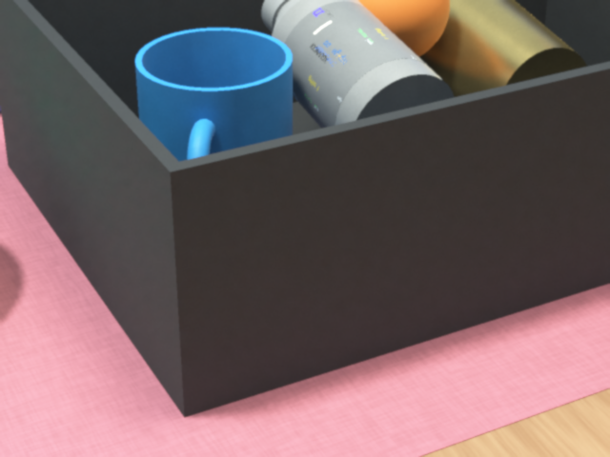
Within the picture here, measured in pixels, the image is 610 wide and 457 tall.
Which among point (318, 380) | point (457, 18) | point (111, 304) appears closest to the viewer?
point (318, 380)

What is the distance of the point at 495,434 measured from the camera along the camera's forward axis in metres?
0.57

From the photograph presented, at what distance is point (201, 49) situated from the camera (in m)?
0.68

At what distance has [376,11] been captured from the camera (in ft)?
2.34

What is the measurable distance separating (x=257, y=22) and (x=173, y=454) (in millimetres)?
329

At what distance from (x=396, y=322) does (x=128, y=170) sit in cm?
14.2

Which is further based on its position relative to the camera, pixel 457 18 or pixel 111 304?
pixel 457 18

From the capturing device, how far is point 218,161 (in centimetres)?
52.1

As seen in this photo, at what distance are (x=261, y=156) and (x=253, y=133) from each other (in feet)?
0.34

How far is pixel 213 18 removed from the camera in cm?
78.4

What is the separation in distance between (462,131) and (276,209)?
0.297ft

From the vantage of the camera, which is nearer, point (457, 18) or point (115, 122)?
point (115, 122)

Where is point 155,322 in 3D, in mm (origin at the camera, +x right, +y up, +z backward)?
(-65, -41, -579)

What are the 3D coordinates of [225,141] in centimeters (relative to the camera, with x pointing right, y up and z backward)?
(-3.7, 4.1, -62.7)

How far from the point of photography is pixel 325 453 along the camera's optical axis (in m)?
0.55

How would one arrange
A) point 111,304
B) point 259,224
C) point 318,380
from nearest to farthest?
1. point 259,224
2. point 318,380
3. point 111,304

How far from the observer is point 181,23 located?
2.545 feet

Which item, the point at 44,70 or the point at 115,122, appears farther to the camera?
the point at 44,70

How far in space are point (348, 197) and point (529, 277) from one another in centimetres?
12.2

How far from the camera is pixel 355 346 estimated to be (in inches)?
23.72

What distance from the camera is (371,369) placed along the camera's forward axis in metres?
0.60

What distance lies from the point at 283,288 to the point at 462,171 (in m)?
0.09

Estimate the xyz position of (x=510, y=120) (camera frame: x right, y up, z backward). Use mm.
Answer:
(90, 47, -584)
